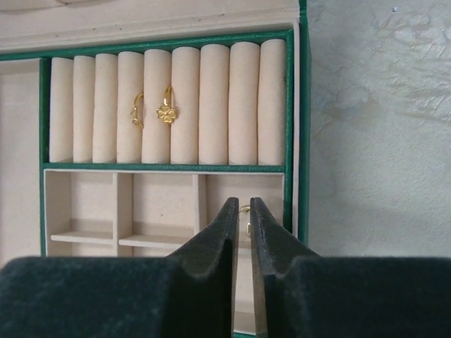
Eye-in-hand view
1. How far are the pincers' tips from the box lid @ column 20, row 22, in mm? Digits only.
173
